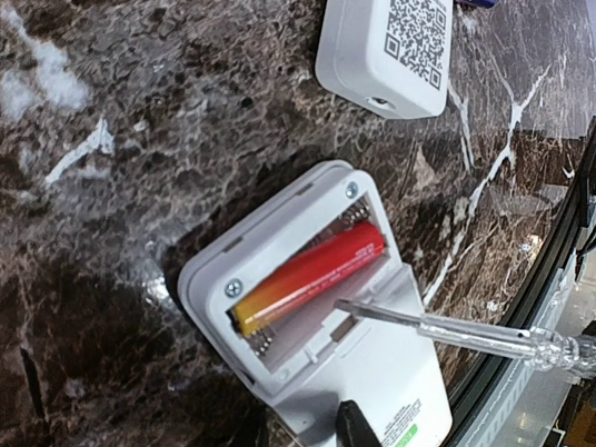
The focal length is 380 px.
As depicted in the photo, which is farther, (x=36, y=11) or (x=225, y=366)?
(x=225, y=366)

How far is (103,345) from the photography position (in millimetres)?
71

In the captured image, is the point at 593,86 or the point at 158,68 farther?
the point at 593,86

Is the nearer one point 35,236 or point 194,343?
point 35,236

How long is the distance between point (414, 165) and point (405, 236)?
25mm

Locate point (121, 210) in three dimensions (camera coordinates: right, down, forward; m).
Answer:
(-0.035, -0.002, 0.071)

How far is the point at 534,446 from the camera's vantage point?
0.42 m

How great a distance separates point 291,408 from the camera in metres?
0.09

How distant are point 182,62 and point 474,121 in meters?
0.13

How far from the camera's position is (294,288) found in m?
0.08

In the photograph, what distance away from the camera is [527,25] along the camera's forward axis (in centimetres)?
19.6

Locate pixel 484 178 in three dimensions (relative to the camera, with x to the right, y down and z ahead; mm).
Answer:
(87, -21, 164)

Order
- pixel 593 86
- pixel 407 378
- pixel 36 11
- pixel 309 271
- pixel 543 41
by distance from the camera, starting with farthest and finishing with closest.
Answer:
pixel 593 86 > pixel 543 41 > pixel 407 378 > pixel 309 271 > pixel 36 11

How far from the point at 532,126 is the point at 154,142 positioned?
0.23 metres

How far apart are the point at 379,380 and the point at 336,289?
3.4 centimetres

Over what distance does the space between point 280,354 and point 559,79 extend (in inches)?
12.34

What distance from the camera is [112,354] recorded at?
72 millimetres

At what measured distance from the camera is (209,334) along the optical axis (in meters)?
0.08

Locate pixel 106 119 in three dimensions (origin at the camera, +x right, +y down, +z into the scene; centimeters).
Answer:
(-3.7, -2.0, 6.6)

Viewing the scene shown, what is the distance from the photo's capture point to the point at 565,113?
0.26m

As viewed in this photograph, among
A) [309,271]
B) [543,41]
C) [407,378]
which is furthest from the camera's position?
[543,41]

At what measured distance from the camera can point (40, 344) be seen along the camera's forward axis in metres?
0.06
